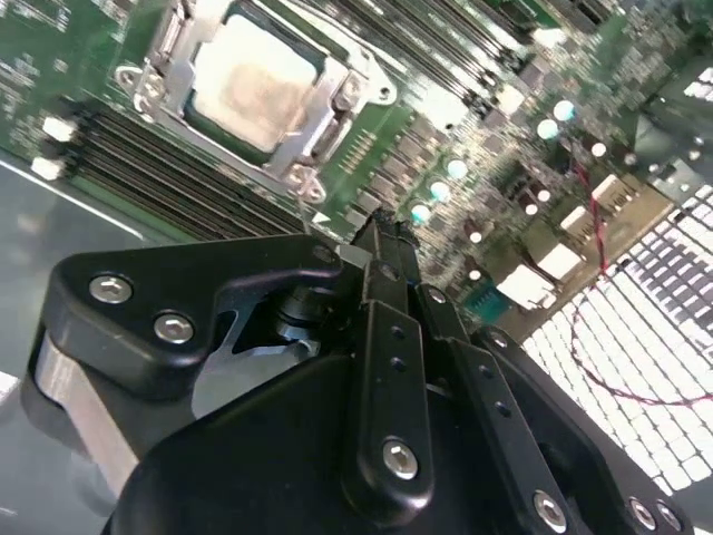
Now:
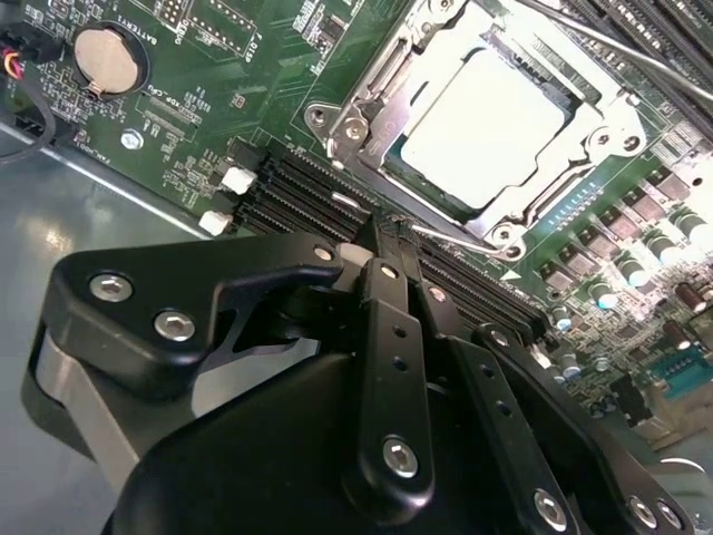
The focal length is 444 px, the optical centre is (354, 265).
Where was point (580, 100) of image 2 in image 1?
[326, 56]
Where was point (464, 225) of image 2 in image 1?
[261, 169]
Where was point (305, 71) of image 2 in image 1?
[109, 38]
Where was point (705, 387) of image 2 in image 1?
[507, 314]
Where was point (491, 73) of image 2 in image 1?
[248, 33]
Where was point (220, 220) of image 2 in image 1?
[51, 166]
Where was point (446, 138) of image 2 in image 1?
[226, 91]
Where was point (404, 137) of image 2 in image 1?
[194, 91]
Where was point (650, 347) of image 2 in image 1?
[459, 283]
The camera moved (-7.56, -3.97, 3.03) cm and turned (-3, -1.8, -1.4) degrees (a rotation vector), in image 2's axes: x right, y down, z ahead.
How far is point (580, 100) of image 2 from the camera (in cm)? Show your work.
In image 1: (326, 56)
Lens distortion: small
Corrected for the turn = (326, 56) rotated by (3, 1.8, 1.4) degrees = (345, 27)
Parallax in x = 345 - 580 = -235 px
Pixels from centre = 345 - 354 = -9 px
Depth = (focal length * move right - pixels from centre * move ahead) / parallax = (444 * (-7.56) - (-9) * 3.03) / (-235) = (-3356.64 - (-27.27)) / (-235) = -3329.37 / (-235) = 14.2 cm
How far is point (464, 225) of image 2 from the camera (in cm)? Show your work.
In image 1: (261, 169)
Lens distortion: small
Corrected for the turn = (261, 169) rotated by (3, 1.8, 1.4) degrees = (277, 143)
Parallax in x = 277 - 464 = -187 px
Pixels from centre = 277 - 354 = -77 px
Depth = (focal length * move right - pixels from centre * move ahead) / parallax = (444 * (-7.56) - (-77) * 3.03) / (-187) = (-3356.64 - (-233.31)) / (-187) = -3123.33 / (-187) = 16.7 cm
